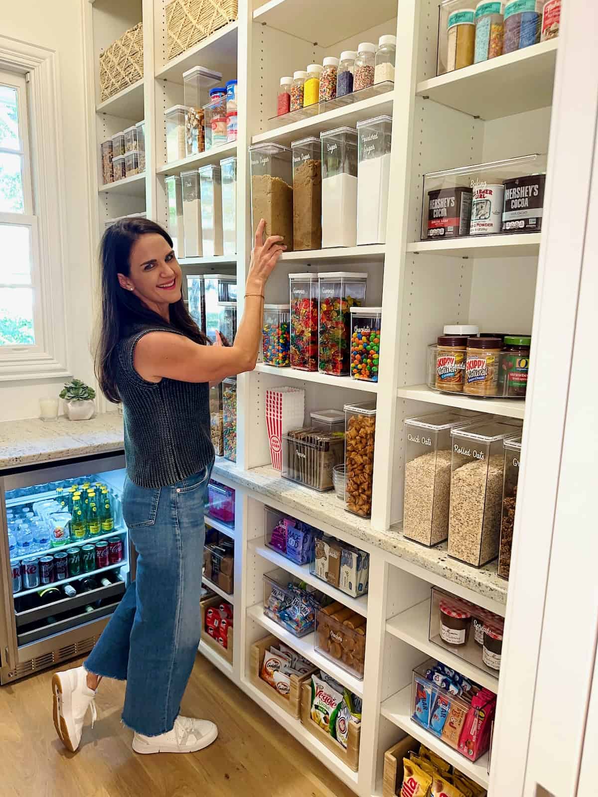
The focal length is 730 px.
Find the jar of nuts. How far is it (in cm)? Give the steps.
Position in the image: (359, 457)
Opposite edges: (358, 514), (361, 403)
Size in the image = sqrt((361 - 358)^2 + (514 - 403)^2) = 111 px
Actual size ≈ 27.2 cm
Depth = focal length * actual size / size in the image = 730 * 27.2 / 111 = 178.9 cm
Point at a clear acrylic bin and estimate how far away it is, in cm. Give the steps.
Position in the image: (477, 489)
Opposite edges: (470, 564), (485, 421)
Size in the image = sqrt((485 - 470)^2 + (564 - 421)^2) = 144 px
Actual size ≈ 30.8 cm
Depth = focal length * actual size / size in the image = 730 * 30.8 / 144 = 156.1 cm
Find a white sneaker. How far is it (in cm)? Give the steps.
Position in the image: (179, 737)
Opposite edges: (133, 746), (217, 729)
Size in the image = sqrt((217 - 133)^2 + (746 - 729)^2) = 86 px
Actual size ≈ 23.7 cm
Depth = focal length * actual size / size in the image = 730 * 23.7 / 86 = 201.2 cm
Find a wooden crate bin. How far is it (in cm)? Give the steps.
Position in the image: (326, 737)
Opposite edges: (301, 687), (358, 767)
Size in the image = sqrt((358 - 301)^2 + (767 - 687)^2) = 98 px
Actual size ≈ 26.1 cm
Depth = focal length * actual size / size in the image = 730 * 26.1 / 98 = 194.4 cm
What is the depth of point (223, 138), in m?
2.095
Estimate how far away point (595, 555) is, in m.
0.870
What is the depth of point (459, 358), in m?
1.572
